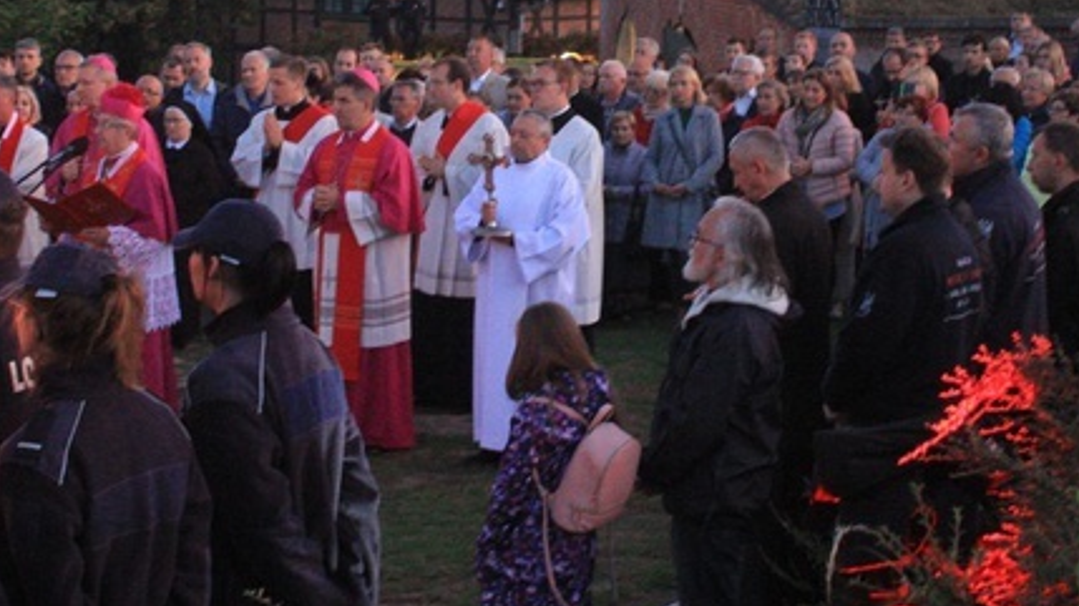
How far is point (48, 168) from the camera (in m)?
9.578
